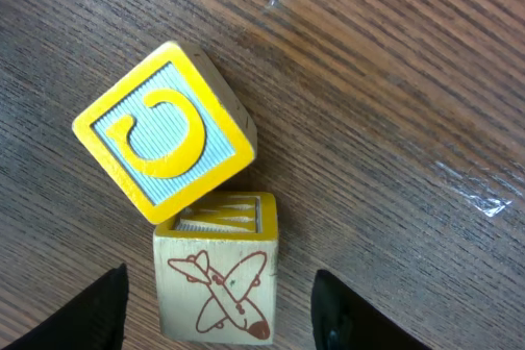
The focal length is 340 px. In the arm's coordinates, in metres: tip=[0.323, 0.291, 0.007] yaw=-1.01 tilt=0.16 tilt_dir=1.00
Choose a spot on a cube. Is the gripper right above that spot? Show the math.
Cube: pixel (217, 242)
Going straight down, the gripper lands at: (218, 285)
Offset right in the picture ≈ 0.000 m
Offset up in the picture ≈ 0.021 m
Picture right, in the arm's axes = (cos(yaw), sin(yaw)) = (cos(-1.01), sin(-1.01)) = (0.532, -0.847)
Picture up, in the arm's axes = (-sin(yaw), cos(yaw)) = (0.847, 0.532)
Move = offset right × picture right + offset up × picture up = 0.000 × (0.532, -0.847) + 0.021 × (0.847, 0.532) = (0.018, 0.011) m
New position = tip + move = (0.323, 0.291) + (0.018, 0.011) = (0.341, 0.302) m
Length of the move = √(0.018² + 0.011²) = 0.021 m
Lined up (within 0.02 m)? 0.021 ≥ 0.02, so no
